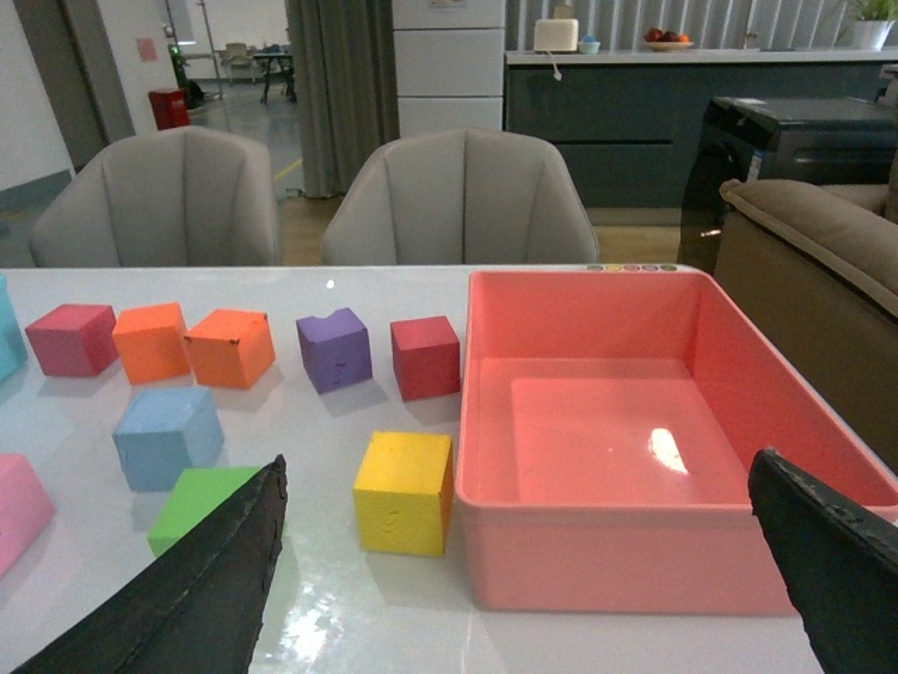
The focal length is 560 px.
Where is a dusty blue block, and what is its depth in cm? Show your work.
Pixel: (166, 434)
Edge pixels: (118, 450), (219, 423)
Apparent size = sqrt((219 - 118)**2 + (450 - 423)**2) = 105 px
Real size ~ 8.2 cm
Distance = focal length * real size / apparent size = 560 * 8.2 / 105 = 43.7 cm
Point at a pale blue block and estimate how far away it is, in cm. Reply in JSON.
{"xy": [14, 354], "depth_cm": 62.6}
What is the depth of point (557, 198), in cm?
98.9
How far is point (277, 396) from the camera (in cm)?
58.0
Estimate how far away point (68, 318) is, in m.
0.608
